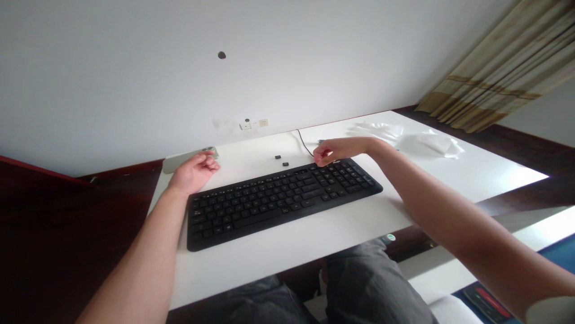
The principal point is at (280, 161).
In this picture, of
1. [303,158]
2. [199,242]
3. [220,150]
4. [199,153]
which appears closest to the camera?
[199,242]

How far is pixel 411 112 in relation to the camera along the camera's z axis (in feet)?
5.83

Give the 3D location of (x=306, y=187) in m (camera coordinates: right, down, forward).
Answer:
(0.060, 0.079, 0.317)

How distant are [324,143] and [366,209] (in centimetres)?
20.7

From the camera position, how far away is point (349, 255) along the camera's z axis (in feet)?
1.20

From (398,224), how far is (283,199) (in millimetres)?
228

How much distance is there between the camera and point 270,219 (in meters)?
0.28

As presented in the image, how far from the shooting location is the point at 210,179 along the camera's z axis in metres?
0.37

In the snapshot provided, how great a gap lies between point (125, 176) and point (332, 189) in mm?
2265

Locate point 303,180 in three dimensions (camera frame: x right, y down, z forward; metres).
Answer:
(0.056, 0.060, 0.333)

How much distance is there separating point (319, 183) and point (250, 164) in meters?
0.21

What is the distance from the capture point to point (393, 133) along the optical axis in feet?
1.51

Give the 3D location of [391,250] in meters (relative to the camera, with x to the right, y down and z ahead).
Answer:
(0.572, 0.605, 0.712)

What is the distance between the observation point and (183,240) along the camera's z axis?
0.27 m

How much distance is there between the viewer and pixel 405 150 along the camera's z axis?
426 mm

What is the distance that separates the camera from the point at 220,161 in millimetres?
430

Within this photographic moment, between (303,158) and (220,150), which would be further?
(220,150)

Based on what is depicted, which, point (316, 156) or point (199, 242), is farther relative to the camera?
point (316, 156)

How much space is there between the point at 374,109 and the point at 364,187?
1.72 metres

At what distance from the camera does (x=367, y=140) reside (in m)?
0.27

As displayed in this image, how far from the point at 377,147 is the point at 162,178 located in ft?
1.77

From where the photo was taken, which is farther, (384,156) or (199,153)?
(199,153)

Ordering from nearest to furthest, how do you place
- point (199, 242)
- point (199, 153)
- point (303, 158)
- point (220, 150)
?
point (199, 242) < point (199, 153) < point (303, 158) < point (220, 150)
